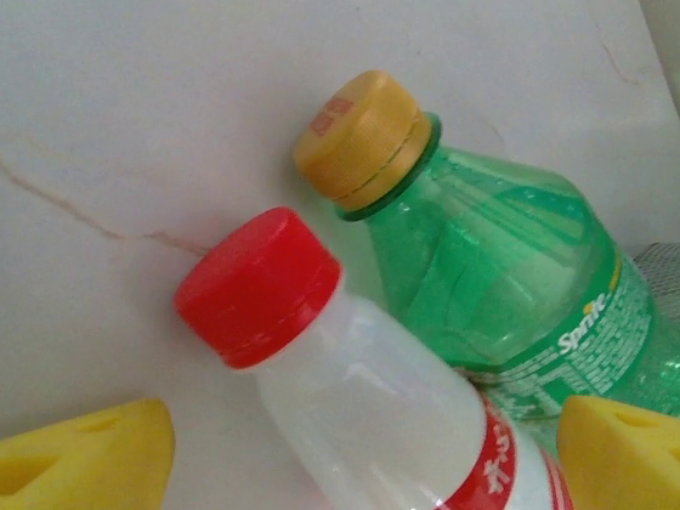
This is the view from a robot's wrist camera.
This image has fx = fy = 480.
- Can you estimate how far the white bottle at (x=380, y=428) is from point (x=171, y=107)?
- 0.08 m
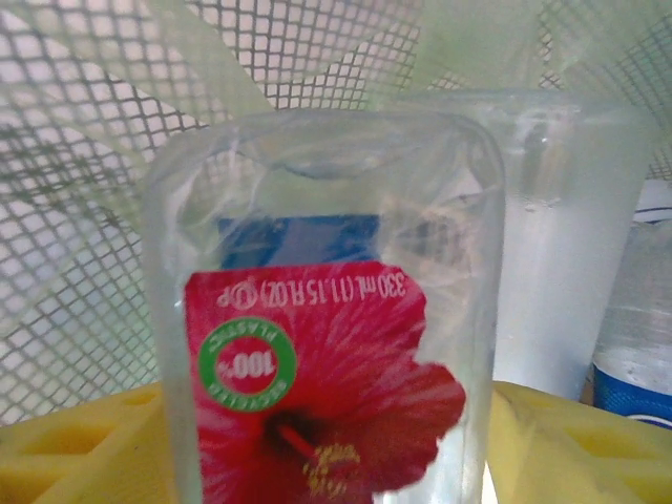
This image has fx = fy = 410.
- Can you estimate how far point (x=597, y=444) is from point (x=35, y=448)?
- 0.09 m
